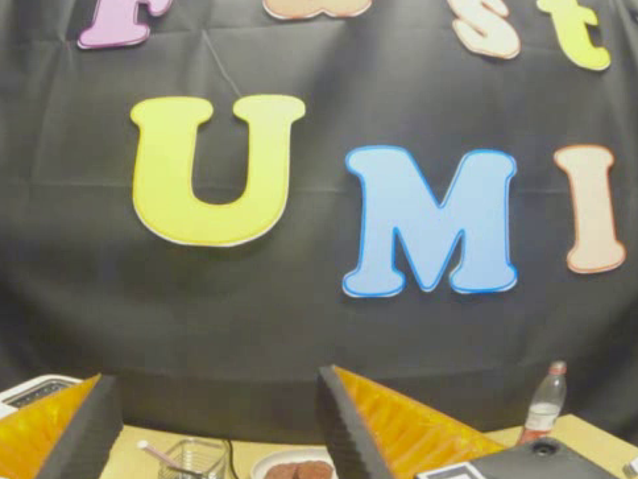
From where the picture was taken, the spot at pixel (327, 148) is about 0.83 metres away.
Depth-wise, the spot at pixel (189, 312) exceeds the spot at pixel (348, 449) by 0.66 metres.
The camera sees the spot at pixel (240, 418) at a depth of 0.79 metres.
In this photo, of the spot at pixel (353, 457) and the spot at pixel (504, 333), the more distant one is the spot at pixel (504, 333).
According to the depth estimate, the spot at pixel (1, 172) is 0.72 metres from the camera.
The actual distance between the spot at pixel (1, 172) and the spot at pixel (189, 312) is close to 0.55 metres.
